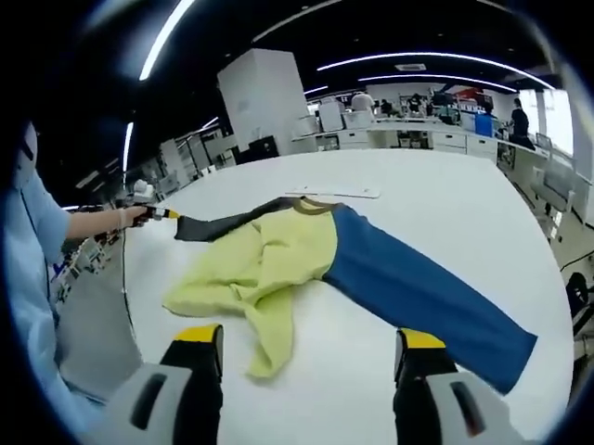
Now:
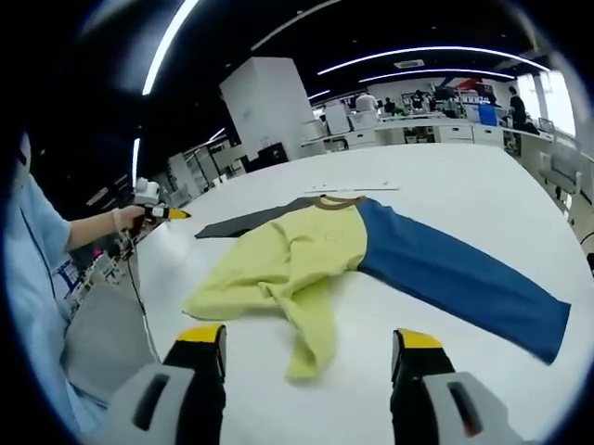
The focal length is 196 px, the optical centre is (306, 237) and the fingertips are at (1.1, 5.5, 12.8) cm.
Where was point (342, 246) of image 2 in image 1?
[311, 254]
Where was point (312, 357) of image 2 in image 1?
[269, 360]
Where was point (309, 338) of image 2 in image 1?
[266, 343]
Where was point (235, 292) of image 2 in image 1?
[210, 291]
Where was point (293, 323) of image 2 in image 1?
[254, 328]
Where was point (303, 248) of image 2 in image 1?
[275, 253]
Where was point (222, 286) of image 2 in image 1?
[199, 284]
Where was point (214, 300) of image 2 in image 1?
[192, 298]
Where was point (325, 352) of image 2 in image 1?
[281, 357]
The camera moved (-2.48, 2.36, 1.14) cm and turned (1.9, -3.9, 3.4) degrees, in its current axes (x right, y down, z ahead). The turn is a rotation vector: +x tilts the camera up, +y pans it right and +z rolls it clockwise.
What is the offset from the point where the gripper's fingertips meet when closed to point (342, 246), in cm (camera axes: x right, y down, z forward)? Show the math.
In image 1: (311, 254)
Lens distortion: small
Without the rotation = (311, 254) rotated by (-1.9, 3.9, -3.4) degrees = (326, 260)
Shift in x = 326 - 342 = -16 px
Pixels from centre = 326 - 306 = 20 px
Depth = (focal length * move right - pixels from centre * move ahead) / shift = (196 * (-2.48) - 20 * 1.14) / (-16) = (-486.08 - 22.8) / (-16) = -508.88 / (-16) = 31.8 cm
Right of the camera = (x - centre x) * depth / focal length = (342 - 306) * 31.8 / 196 = 5.8 cm
Down from the camera = (y - centre y) * depth / focal length = (246 - 237) * 31.8 / 196 = 1.5 cm
From the fingertips = (right, down, depth) - fingertips = (5.8, 1.5, 31.8) - (1.1, 5.5, 12.8) = (4.7, -4.0, 19.0) cm
Between the fingers? no
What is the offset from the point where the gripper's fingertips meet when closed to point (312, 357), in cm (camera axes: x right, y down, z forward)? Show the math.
In image 1: (269, 360)
Lens distortion: too large to triangulate
Depth by eye ~ 16.5 cm
Right of the camera ~ 0.6 cm
Down from the camera ~ 11.7 cm
From the fingertips = (right, down, depth) - fingertips = (0.6, 11.7, 16.5) - (1.1, 5.5, 12.8) = (-0.5, 6.2, 3.7) cm
Between the fingers? no
